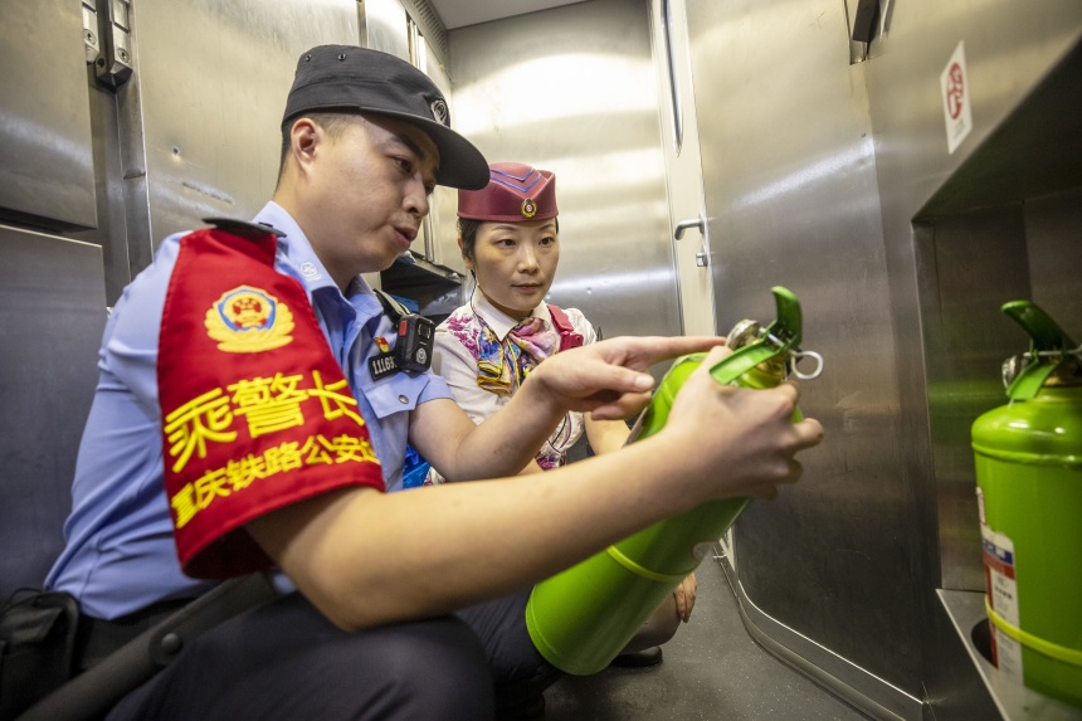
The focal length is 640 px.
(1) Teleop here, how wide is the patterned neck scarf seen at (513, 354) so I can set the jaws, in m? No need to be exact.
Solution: My estimate is 0.16 m.
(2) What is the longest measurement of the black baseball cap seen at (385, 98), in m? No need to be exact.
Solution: I'd put the black baseball cap seen at (385, 98) at 0.25 m.
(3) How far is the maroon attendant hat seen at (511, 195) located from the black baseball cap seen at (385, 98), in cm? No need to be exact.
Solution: Estimated: 35 cm.
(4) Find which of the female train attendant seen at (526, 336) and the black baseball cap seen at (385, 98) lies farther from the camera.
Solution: The female train attendant is more distant.
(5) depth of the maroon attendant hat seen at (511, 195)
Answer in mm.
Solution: 1071 mm.
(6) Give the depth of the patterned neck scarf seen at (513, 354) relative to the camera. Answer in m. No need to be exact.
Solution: It's 1.09 m away.
